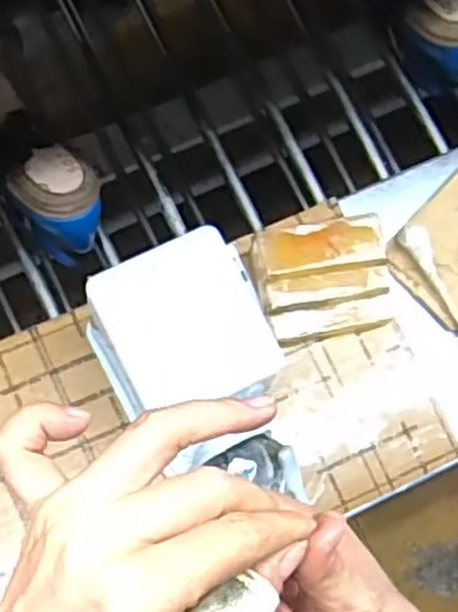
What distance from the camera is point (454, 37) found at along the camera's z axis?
0.715 meters

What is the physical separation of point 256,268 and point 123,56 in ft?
1.939

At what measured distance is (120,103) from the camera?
1.109m

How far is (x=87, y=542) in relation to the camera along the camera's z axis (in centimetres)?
19.6

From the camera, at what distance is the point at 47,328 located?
58.8 cm

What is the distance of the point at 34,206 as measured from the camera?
0.598m

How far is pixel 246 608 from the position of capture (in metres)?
0.221

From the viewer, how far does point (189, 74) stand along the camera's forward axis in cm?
112.6

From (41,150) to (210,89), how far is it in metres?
0.551

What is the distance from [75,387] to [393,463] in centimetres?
25.7

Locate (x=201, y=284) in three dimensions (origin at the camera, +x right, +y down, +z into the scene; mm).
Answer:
(-19, -11, 508)

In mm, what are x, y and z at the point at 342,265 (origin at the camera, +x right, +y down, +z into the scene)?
(86, -26, 594)

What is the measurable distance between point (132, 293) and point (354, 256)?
18.7 cm

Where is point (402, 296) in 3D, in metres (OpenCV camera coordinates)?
(0.143, -0.004, 0.642)

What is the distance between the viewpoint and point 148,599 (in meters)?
0.188

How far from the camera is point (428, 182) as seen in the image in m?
0.675
